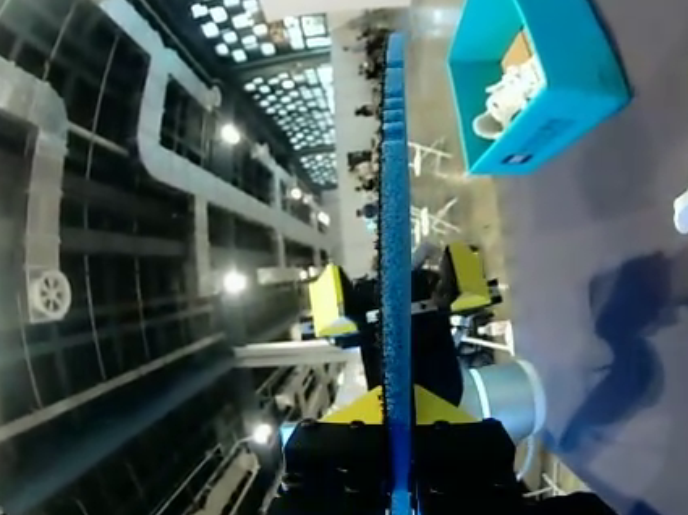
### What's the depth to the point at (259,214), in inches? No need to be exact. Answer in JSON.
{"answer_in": 322}

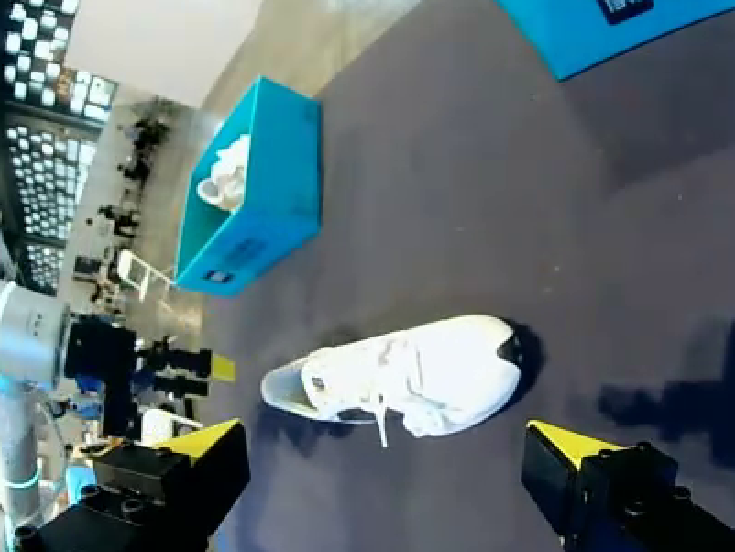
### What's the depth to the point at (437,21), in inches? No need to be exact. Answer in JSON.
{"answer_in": 20}

